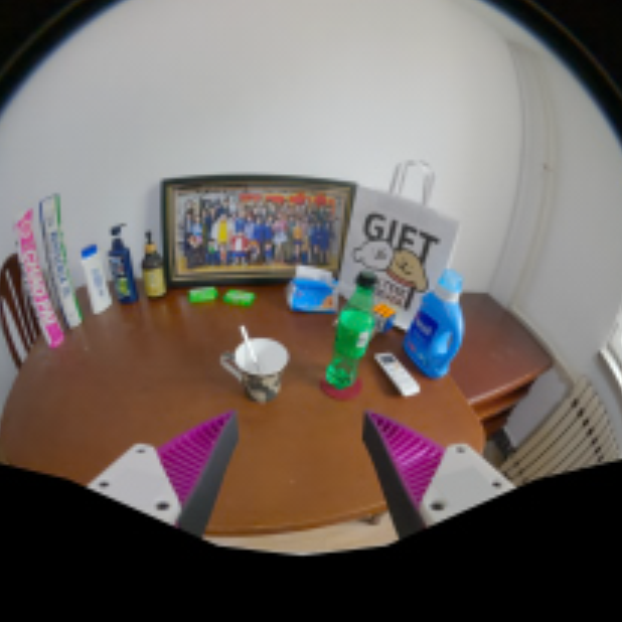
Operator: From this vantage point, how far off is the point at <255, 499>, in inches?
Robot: 12.4 inches
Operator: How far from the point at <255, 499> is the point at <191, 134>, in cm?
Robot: 92.1 centimeters
